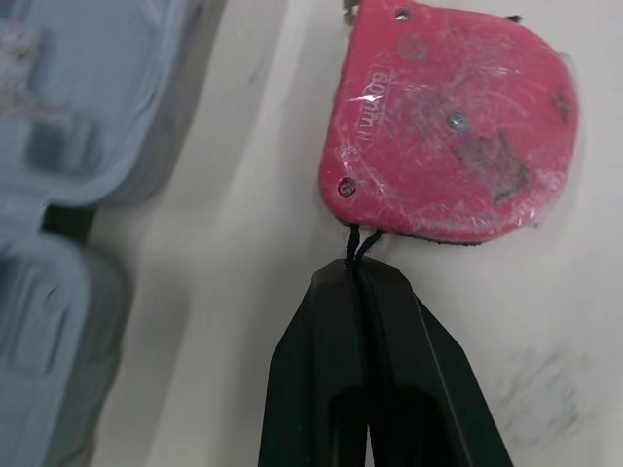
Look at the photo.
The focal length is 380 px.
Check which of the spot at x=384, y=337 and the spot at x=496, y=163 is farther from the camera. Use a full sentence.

Of the spot at x=384, y=337 and the spot at x=496, y=163, the more remote from the camera is the spot at x=496, y=163.

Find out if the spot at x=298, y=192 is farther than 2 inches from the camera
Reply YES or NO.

YES.

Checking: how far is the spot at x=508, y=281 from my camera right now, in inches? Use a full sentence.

From the lens, the spot at x=508, y=281 is about 3.8 inches away.

